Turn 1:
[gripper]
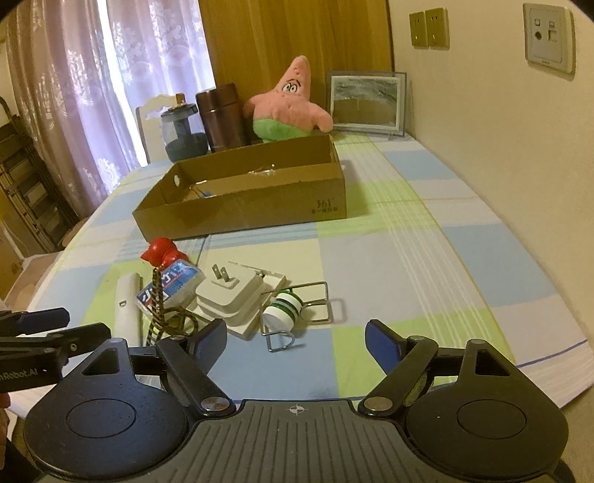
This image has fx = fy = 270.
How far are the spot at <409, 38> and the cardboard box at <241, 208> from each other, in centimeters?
About 58.1 centimetres apart.

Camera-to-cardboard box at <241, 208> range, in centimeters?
38.6 centimetres, roughly.

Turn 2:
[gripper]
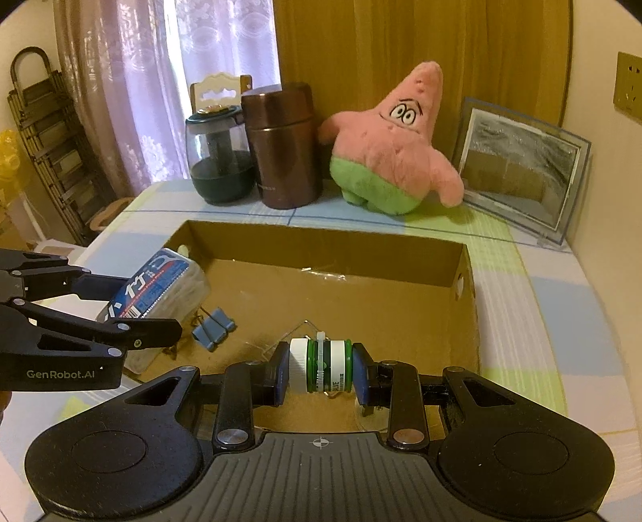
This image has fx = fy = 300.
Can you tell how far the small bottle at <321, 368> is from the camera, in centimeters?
Estimated at 12.8 centimetres.

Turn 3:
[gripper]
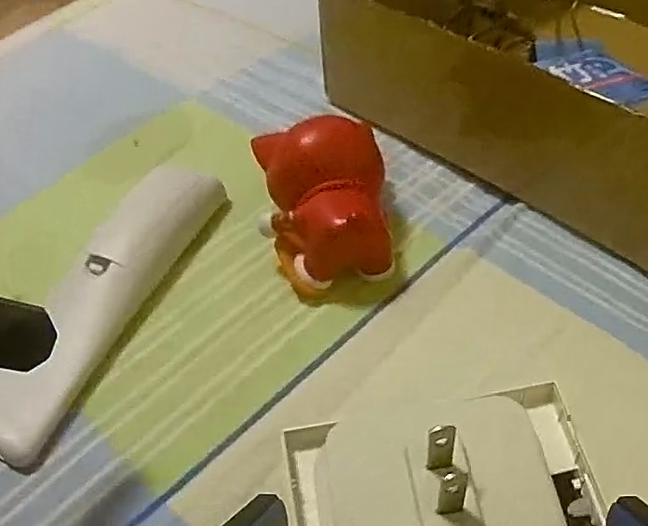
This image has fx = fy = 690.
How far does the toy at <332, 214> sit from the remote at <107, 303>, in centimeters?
Estimated: 8.8 centimetres.

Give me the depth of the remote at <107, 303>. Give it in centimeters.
Somewhere near 24.8 centimetres.

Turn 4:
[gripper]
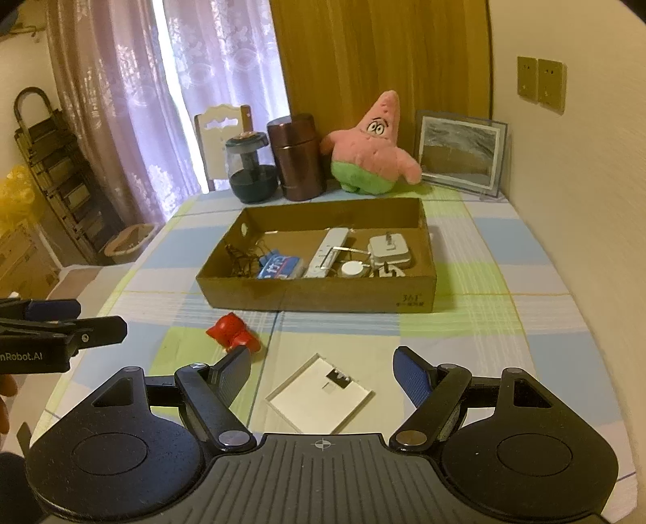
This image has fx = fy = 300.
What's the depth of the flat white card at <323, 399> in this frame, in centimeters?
32.0 centimetres from the camera.

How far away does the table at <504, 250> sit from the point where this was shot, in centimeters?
Maybe 46.0 centimetres.

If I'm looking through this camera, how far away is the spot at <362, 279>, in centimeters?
The spot at <362, 279> sits about 36.5 centimetres away.

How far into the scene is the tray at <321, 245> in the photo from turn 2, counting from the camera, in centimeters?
Its depth is about 33.2 centimetres.

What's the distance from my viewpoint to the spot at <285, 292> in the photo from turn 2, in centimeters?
Looks like 33.7 centimetres.

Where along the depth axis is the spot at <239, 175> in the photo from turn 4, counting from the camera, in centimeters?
About 69.3 centimetres from the camera.

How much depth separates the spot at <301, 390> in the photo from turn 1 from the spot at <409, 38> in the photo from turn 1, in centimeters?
Depth difference is 25.5 centimetres.

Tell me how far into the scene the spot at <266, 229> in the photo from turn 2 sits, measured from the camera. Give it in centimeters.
Roughly 33.6 centimetres.

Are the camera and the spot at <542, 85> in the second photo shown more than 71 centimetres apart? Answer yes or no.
no

